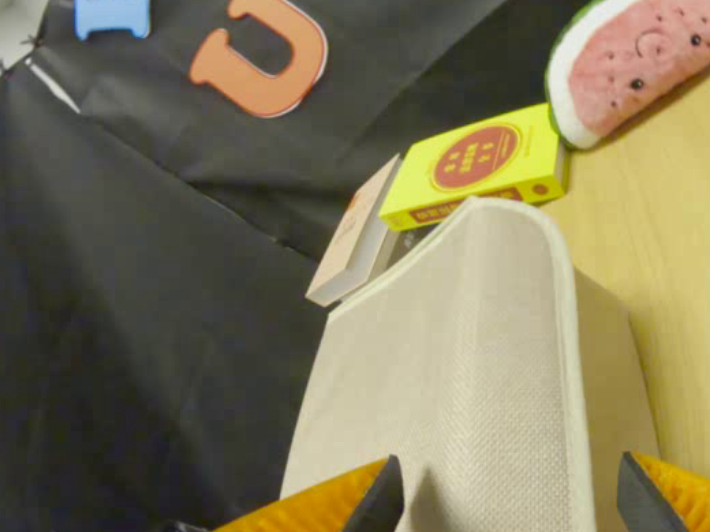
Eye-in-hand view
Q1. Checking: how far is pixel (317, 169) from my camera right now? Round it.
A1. I'd say 0.99 metres.

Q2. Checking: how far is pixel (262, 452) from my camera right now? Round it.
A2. I'd say 0.98 metres.

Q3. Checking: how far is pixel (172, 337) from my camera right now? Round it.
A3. I'd say 0.98 metres.

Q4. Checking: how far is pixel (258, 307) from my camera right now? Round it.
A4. I'd say 1.08 metres.

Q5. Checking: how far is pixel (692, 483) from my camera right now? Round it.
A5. I'd say 0.09 metres.

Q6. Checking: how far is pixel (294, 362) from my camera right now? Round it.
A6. I'd say 1.07 metres.

